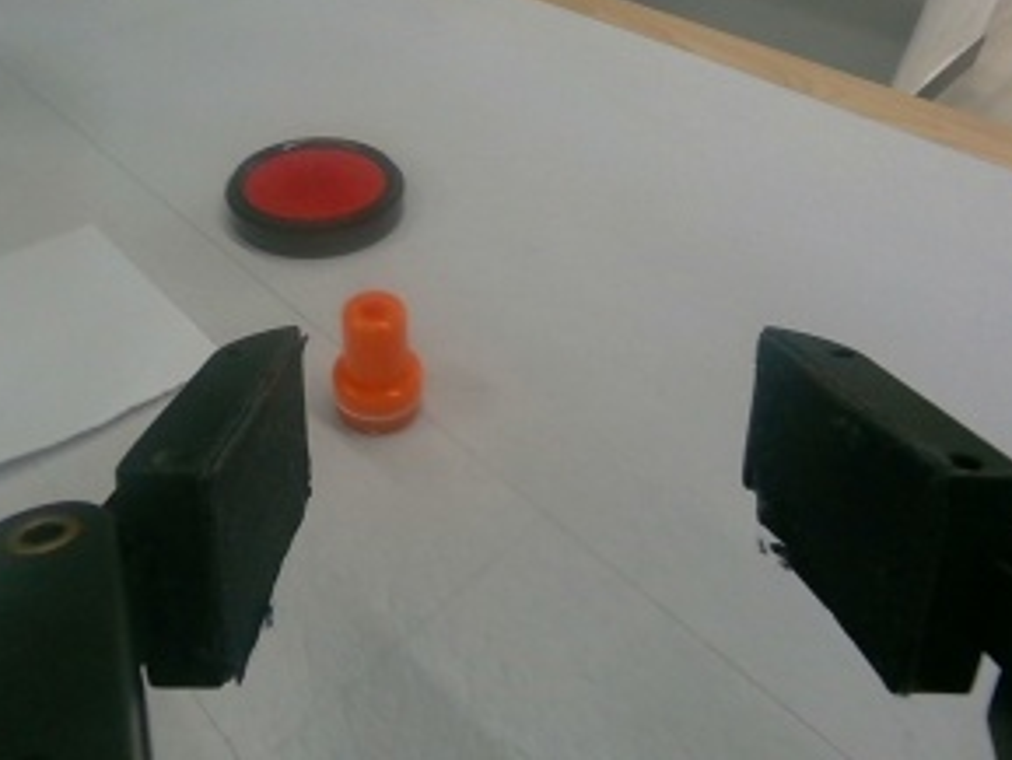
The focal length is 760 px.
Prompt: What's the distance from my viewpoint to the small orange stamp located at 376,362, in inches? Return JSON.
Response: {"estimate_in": 8.1}

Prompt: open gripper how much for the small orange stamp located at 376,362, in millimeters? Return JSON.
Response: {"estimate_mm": 24}

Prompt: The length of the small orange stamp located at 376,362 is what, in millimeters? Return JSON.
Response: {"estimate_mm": 40}

